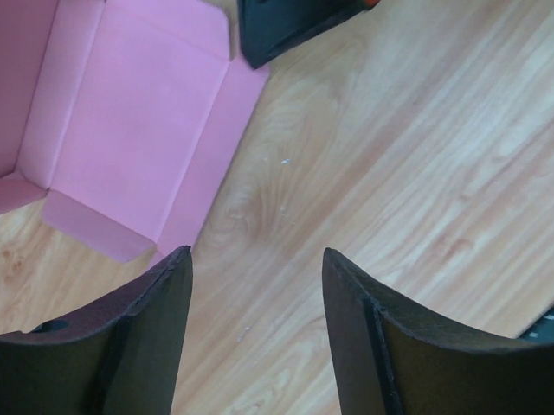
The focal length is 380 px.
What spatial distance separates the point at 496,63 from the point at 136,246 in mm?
221

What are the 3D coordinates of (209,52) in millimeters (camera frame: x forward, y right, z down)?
(201, -37, -84)

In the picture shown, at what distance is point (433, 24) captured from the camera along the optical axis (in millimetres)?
184

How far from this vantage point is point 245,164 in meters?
0.21

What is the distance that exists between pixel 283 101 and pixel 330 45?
36mm

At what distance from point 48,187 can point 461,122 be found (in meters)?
0.24

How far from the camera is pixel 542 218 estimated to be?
19.6 centimetres

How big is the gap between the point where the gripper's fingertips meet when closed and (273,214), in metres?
0.07

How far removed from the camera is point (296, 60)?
0.644ft

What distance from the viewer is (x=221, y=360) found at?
241 mm

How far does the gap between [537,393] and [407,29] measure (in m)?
0.18

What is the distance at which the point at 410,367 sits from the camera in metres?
0.06

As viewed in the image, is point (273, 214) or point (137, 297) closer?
point (137, 297)

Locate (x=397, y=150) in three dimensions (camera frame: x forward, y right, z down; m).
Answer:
(0.199, 0.063, -0.030)

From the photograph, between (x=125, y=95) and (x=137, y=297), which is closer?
(x=137, y=297)

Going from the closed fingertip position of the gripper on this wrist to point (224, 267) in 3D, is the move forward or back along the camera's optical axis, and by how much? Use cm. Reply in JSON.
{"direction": "forward", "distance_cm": 7.8}

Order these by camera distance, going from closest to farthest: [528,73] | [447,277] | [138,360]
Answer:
[138,360] → [528,73] → [447,277]

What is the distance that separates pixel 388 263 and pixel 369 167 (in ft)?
0.18

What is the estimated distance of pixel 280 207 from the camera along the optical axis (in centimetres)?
21.4

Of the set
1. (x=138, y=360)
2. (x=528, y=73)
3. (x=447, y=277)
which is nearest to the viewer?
(x=138, y=360)

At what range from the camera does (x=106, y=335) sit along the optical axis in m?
0.06

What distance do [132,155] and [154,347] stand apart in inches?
6.06

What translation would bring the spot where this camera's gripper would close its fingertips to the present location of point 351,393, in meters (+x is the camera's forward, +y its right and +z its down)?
(-0.046, 0.028, 0.033)

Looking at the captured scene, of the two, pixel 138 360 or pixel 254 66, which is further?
pixel 254 66

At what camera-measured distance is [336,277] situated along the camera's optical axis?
0.12 m

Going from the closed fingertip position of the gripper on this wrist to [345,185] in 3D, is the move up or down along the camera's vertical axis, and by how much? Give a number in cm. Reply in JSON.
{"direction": "up", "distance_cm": 3.1}

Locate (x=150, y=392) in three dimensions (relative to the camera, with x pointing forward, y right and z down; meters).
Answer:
(0.089, -0.031, 0.045)
